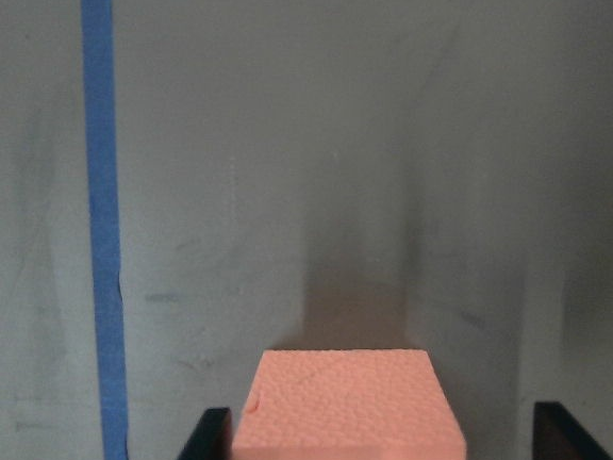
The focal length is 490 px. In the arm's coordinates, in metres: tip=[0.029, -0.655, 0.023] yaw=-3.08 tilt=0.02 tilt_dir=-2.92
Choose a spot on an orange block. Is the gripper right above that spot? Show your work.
Orange block: pixel (336, 420)
Going straight down, the gripper lands at: (379, 416)
Offset right in the picture ≈ -0.014 m
Offset up in the picture ≈ 0.013 m
Picture right, in the arm's axes = (cos(yaw), sin(yaw)) = (cos(-3.08), sin(-3.08)) = (-0.998, -0.062)
Picture up, in the arm's axes = (-sin(yaw), cos(yaw)) = (0.062, -0.998)
Move = offset right × picture right + offset up × picture up = -0.014 × (-0.998, -0.062) + 0.013 × (0.062, -0.998) = (0.015, -0.012) m
Goal = tip + move = (0.029, -0.655) + (0.015, -0.012) = (0.044, -0.667) m
Length of the move = √(0.015² + (-0.012)²) = 0.019 m
Lined up (within 0.02 m)? 0.019 < 0.02, so yes
